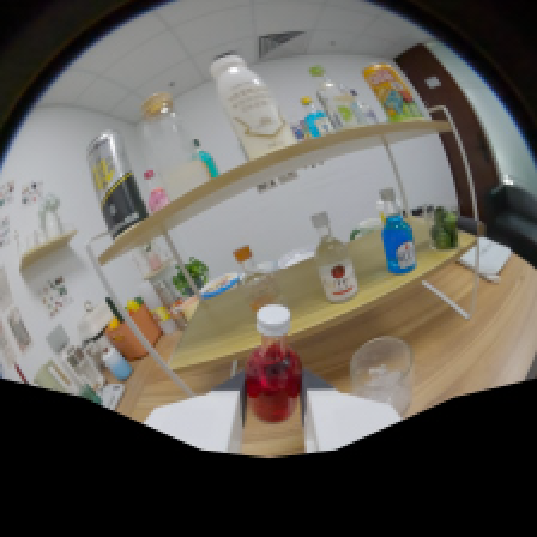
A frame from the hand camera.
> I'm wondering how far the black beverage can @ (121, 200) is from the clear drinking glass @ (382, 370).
35.0 centimetres
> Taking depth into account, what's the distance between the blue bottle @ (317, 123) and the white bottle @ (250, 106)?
14.0 centimetres
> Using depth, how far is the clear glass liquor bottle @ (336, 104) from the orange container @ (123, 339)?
82.3 centimetres
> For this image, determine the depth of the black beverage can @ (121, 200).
17.5 centimetres
